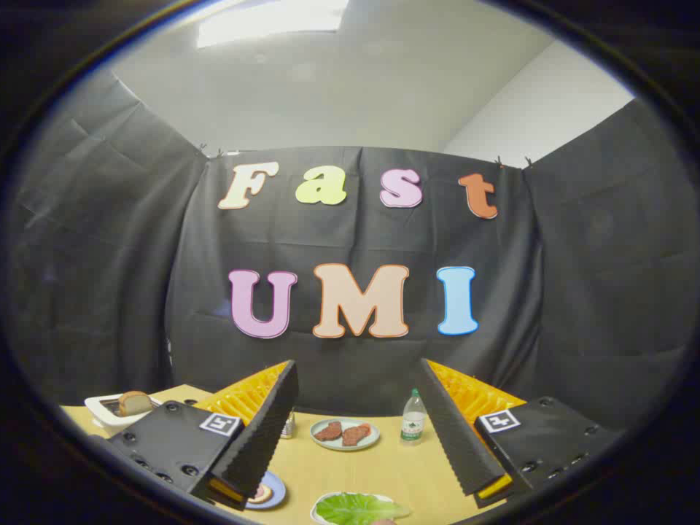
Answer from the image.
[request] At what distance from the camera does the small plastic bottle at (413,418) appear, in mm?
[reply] 461 mm
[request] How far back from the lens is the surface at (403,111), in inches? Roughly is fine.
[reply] 80 in
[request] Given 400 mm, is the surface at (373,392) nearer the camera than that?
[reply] no
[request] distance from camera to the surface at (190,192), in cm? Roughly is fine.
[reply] 108 cm
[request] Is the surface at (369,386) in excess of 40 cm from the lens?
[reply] yes
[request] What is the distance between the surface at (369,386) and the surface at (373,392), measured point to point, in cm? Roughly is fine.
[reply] 3 cm
